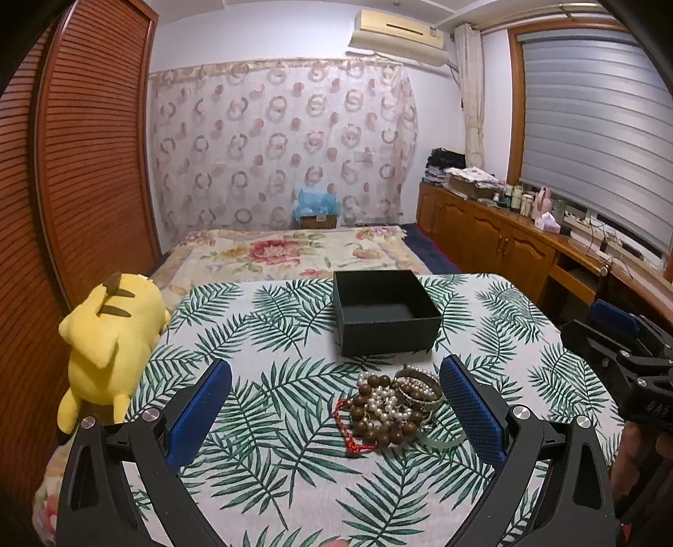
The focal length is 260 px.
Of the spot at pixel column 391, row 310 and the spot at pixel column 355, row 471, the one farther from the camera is the spot at pixel column 391, row 310.
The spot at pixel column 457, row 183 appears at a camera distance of 174.2cm.
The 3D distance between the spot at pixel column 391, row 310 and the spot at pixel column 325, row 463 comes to 26.3cm.
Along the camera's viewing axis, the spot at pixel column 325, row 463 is 20.1cm out.
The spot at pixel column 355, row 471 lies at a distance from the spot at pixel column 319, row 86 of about 233.0cm.
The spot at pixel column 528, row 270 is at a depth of 118.5cm.
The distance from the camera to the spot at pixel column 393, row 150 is 202.0cm.
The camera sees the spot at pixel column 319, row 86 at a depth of 165.2cm.
